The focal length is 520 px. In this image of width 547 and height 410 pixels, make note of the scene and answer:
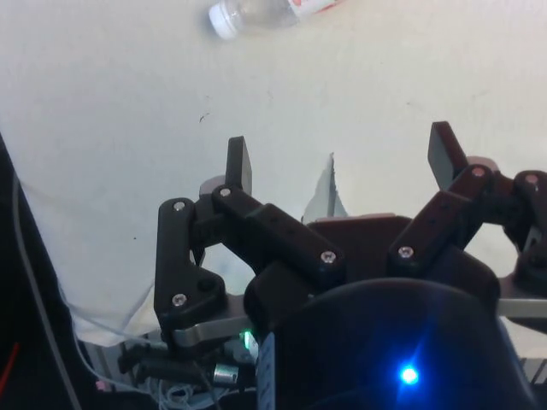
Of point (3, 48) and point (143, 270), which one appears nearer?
point (3, 48)

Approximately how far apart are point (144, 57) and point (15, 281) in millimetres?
829

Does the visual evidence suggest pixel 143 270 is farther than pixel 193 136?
Yes

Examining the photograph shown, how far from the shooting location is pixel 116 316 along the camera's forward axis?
2.641 feet

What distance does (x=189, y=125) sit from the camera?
0.59 m

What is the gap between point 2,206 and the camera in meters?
1.30

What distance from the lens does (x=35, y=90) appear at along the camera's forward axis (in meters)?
0.56

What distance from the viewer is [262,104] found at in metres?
0.57

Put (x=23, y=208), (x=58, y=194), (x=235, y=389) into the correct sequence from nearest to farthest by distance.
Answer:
(x=58, y=194) → (x=23, y=208) → (x=235, y=389)

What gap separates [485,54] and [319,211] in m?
0.26

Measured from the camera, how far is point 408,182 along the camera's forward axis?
2.121ft

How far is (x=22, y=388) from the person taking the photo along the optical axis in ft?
3.23

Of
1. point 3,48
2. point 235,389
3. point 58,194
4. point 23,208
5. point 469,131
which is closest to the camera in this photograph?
point 3,48

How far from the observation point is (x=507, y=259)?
73.6cm

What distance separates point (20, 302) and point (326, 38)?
36.57 inches

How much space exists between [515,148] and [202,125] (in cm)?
36.6

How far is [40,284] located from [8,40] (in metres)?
0.38

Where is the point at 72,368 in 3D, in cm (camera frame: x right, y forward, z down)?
(-35.5, 91.7, 27.0)

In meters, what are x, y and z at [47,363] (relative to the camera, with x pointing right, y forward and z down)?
(-0.444, 1.023, 0.291)

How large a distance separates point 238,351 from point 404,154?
0.42 metres

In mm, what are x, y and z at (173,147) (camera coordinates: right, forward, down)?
(-119, 608, -79)

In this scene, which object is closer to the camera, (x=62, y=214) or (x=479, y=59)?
(x=479, y=59)

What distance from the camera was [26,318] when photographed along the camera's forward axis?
110.3cm
